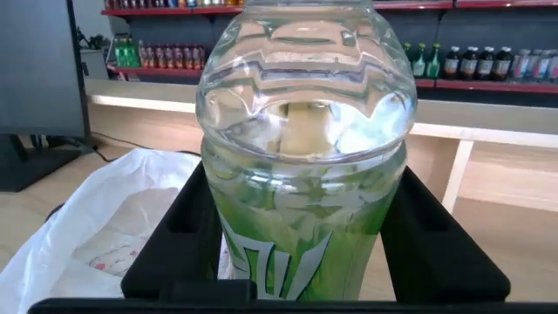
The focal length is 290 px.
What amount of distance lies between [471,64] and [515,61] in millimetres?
228

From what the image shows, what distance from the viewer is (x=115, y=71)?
6.594 ft

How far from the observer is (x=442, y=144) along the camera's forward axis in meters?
0.517

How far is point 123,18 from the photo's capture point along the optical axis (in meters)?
2.175

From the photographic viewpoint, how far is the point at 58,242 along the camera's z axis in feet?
1.211

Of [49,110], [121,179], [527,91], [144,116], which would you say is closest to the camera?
[121,179]

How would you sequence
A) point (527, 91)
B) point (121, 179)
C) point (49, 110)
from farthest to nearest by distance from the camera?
point (527, 91), point (49, 110), point (121, 179)

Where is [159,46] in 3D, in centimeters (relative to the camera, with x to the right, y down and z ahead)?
(-82.9, -76.9, 196.3)

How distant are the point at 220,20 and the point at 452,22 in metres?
1.501

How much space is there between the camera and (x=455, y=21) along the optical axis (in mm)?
1695

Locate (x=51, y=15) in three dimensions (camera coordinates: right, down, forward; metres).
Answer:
(-0.426, -0.267, 0.529)

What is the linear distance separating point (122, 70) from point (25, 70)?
159.3 centimetres

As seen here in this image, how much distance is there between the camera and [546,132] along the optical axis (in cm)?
38.9

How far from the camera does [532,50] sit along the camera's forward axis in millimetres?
1631

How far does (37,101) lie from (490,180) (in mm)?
906

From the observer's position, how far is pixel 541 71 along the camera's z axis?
5.124 ft

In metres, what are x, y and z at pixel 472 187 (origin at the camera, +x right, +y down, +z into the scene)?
(0.374, 0.059, 0.544)

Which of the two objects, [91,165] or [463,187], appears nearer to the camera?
[463,187]

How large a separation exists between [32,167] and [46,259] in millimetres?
434

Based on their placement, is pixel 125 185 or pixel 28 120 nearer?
pixel 125 185

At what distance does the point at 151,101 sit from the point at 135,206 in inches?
7.81

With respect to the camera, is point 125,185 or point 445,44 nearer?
point 125,185

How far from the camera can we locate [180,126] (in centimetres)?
68.2
